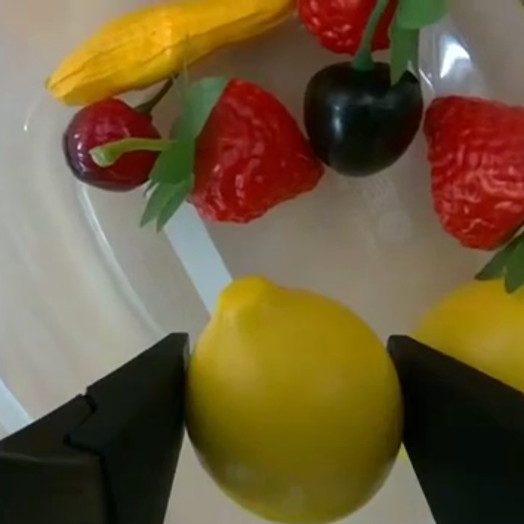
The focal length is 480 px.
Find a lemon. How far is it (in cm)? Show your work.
Pixel: (295, 407)
Edges: (192, 356), (395, 457)
Size in the image = sqrt((395 - 192)^2 + (457 - 356)^2) = 227 px
Actual size ≈ 4.2 cm
Depth = focal length * actual size / size in the image = 480 * 4.2 / 227 = 8.9 cm
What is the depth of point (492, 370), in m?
0.107
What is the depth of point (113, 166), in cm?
11.7
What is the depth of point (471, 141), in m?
0.103
